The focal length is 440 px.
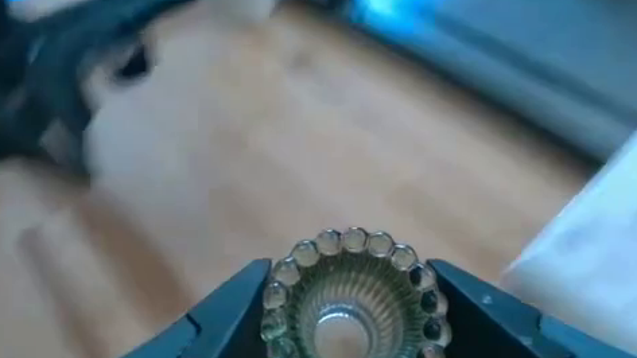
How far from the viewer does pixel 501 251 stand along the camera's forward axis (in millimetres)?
333

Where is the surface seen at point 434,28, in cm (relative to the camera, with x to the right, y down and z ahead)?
(14.3, -18.6, 55.0)

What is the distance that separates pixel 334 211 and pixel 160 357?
0.305 m

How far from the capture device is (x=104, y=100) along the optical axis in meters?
0.463

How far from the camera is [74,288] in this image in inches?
12.71

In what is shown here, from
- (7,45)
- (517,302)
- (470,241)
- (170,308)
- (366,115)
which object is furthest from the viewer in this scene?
(366,115)

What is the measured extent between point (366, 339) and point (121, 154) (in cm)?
38.0

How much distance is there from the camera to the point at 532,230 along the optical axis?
34.3 centimetres

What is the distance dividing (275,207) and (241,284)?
0.923 feet

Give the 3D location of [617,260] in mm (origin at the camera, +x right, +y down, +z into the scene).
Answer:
(105, 29, 152)

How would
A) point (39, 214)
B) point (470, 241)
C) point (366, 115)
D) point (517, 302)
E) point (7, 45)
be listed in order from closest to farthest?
point (517, 302)
point (7, 45)
point (470, 241)
point (39, 214)
point (366, 115)

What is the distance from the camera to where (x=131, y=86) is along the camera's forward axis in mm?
476

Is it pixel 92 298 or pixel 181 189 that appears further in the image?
pixel 181 189

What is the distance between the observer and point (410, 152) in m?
0.402

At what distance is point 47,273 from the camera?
0.332 metres

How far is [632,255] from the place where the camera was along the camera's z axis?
0.154 meters

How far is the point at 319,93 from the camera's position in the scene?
1.502 feet

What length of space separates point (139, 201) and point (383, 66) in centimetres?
28.7

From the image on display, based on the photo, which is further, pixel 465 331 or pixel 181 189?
pixel 181 189

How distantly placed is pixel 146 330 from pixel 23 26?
211 millimetres

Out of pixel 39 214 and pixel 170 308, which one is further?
pixel 39 214

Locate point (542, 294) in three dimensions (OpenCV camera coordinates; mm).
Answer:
(83, 43, 160)

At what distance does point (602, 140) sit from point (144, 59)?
38.7cm
